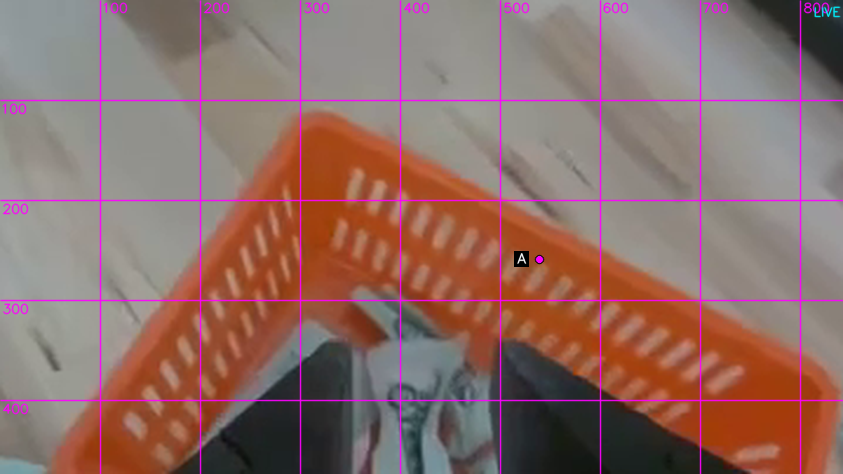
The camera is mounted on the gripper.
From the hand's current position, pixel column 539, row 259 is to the right.
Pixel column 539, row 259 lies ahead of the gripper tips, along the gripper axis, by 9.1 centimeters.
